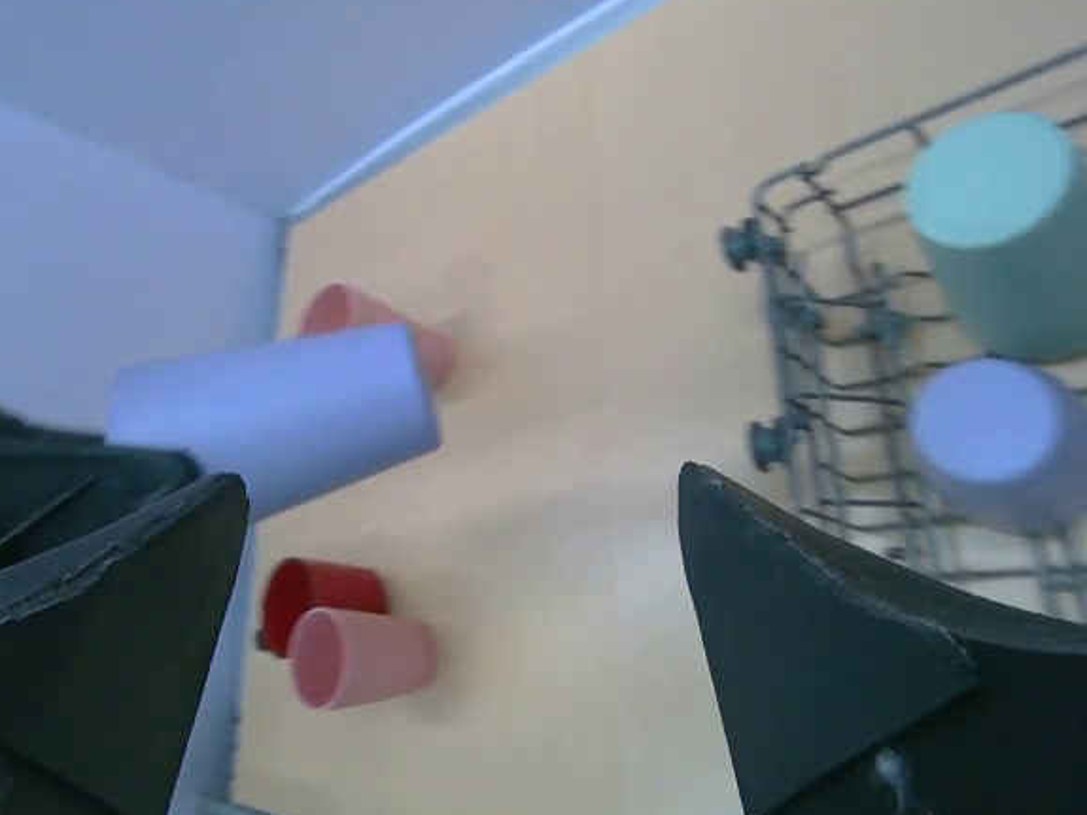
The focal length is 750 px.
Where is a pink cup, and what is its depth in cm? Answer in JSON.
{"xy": [354, 657], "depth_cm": 56.7}
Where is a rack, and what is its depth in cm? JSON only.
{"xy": [862, 328], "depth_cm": 44.5}
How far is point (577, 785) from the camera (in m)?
0.518
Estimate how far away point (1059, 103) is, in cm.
41.1
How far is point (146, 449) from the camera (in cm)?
29.3
